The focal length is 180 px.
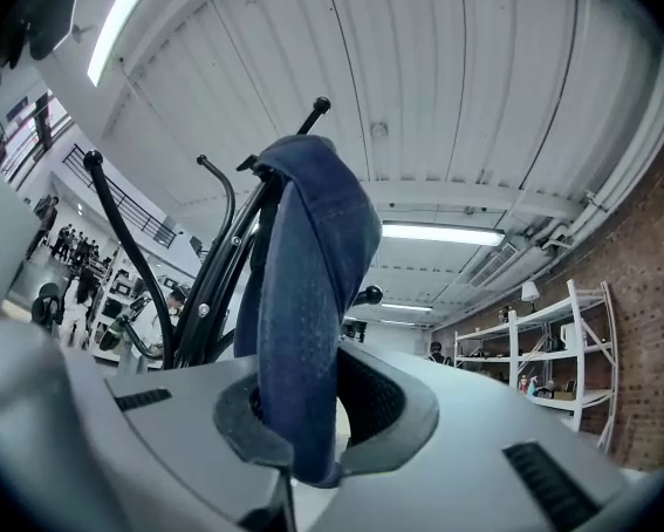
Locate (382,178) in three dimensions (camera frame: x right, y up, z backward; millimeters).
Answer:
(477, 826, -1536)

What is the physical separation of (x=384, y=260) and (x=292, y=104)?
251.8 centimetres

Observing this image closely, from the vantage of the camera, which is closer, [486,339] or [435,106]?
[435,106]

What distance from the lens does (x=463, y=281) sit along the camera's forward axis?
276.8 cm

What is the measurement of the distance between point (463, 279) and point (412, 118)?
2820 millimetres

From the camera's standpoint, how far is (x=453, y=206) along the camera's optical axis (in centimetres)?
157.5

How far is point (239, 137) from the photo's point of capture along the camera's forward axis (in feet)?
4.498

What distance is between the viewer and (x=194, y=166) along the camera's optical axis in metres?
1.768

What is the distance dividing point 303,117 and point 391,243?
6.192 ft

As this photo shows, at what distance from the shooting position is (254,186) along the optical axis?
197.5 cm

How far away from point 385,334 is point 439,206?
4690 mm

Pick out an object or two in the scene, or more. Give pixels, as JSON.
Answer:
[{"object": "dark blue cap", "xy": [310, 274]}]

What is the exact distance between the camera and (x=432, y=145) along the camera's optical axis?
111.4 centimetres

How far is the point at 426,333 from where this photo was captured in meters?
4.995

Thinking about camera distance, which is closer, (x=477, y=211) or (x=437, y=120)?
(x=437, y=120)

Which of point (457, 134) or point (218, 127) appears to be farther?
point (218, 127)

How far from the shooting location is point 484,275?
214.8 cm

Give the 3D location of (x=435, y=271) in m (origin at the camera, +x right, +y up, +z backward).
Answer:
(1.822, -0.103, -2.877)
